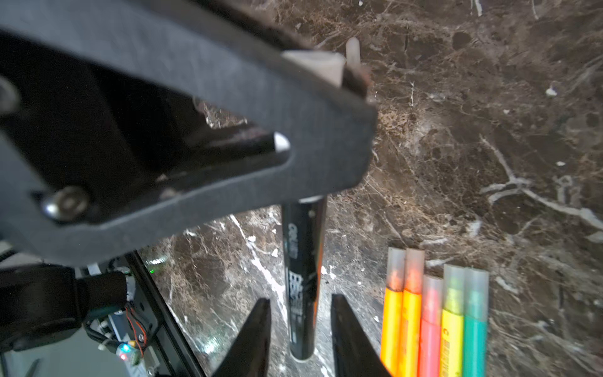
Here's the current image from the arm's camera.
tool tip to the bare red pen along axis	2.7 inches
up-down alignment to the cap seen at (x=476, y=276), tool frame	down by 2.0 inches
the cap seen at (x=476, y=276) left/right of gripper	right
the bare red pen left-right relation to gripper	right
